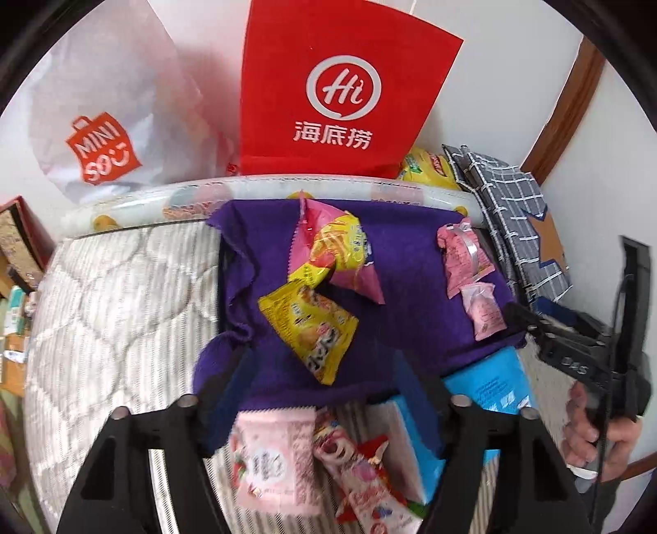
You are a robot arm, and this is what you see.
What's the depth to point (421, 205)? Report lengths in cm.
31.7 cm
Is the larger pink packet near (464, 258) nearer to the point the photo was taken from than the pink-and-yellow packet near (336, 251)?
no
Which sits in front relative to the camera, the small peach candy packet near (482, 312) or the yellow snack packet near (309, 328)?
the yellow snack packet
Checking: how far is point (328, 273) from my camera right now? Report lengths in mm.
222 mm
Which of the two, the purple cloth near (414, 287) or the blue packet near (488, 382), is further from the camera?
the purple cloth
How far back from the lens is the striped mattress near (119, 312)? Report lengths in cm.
19.4 cm
